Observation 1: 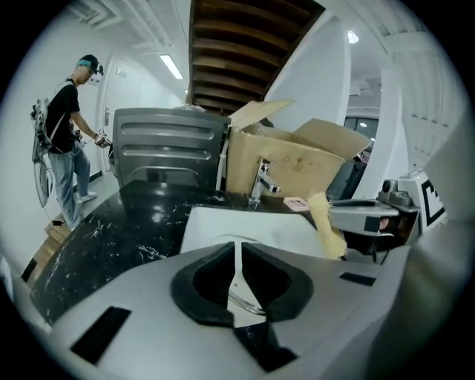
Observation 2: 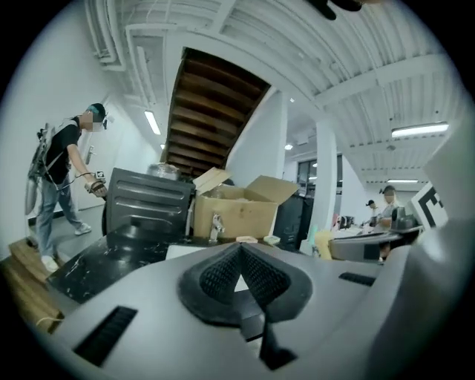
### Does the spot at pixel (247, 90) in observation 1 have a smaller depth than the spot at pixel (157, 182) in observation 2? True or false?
False.

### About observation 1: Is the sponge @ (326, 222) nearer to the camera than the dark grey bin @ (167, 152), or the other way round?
The sponge.

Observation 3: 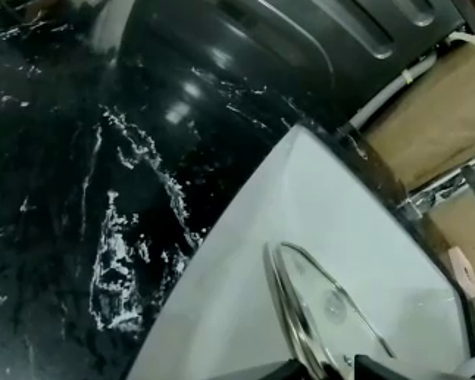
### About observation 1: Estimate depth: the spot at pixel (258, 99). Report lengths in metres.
1.640 metres.

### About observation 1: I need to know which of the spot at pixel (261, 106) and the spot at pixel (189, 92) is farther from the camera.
The spot at pixel (189, 92).

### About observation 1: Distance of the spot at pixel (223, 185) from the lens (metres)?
0.616 metres.

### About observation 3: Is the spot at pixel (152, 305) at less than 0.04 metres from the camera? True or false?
False.

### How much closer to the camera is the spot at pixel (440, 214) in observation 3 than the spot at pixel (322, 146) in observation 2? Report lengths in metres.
1.105 metres.

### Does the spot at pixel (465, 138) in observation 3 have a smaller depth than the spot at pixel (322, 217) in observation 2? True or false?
True.

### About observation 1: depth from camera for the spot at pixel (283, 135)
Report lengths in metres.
0.859 metres.

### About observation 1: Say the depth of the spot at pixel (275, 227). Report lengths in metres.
0.425 metres.

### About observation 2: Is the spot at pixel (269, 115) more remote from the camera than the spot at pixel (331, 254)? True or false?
True.

